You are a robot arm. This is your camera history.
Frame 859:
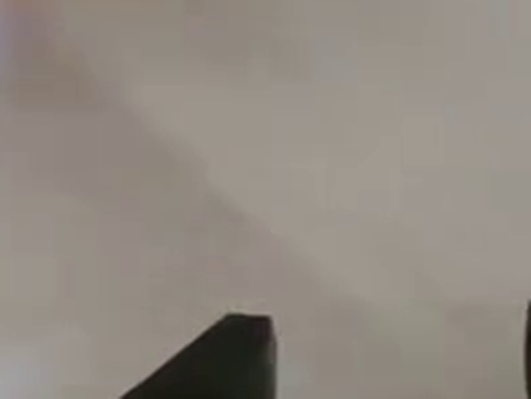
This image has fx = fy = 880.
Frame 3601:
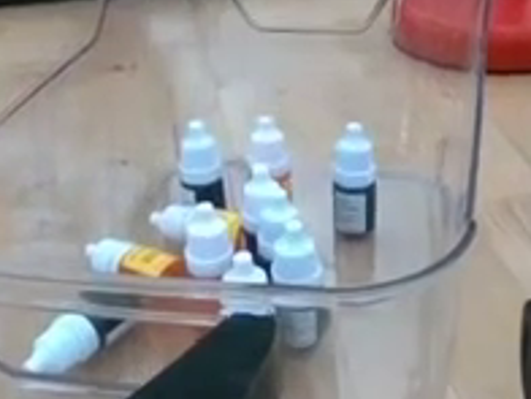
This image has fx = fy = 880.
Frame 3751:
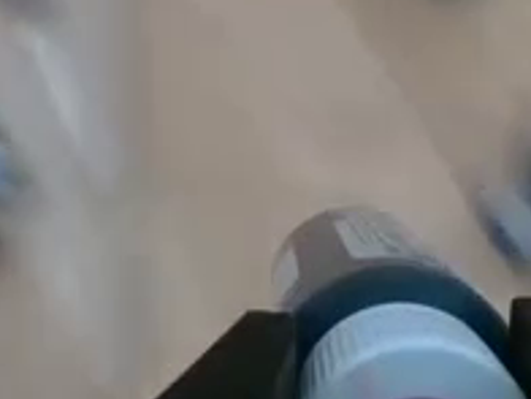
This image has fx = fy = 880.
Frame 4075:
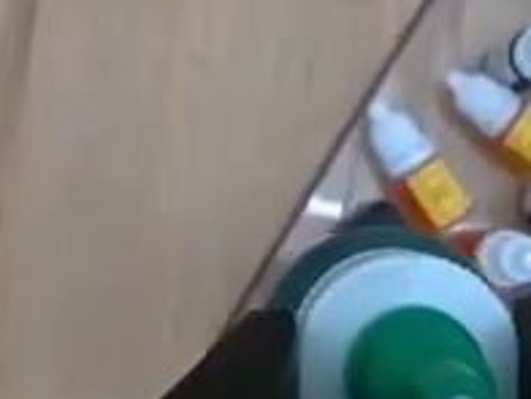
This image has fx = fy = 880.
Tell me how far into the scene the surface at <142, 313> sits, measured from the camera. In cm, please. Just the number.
29.2
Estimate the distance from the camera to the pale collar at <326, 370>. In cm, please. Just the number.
10.1
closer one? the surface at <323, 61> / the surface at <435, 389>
surface at <435, 389>
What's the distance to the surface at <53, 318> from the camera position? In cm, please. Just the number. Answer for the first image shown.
18.3
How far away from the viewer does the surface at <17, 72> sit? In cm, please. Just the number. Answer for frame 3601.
57.8
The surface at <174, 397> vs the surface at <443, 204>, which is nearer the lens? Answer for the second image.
surface at <174, 397>
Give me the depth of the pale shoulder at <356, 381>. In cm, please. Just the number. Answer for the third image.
9.1
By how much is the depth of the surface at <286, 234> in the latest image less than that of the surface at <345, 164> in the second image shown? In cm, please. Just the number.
6.9
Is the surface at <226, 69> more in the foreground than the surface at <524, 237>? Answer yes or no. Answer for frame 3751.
no
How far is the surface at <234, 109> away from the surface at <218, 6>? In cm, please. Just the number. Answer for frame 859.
2.0
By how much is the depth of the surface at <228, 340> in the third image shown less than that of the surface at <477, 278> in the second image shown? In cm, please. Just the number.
26.4
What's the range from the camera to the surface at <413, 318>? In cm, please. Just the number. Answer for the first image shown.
18.9
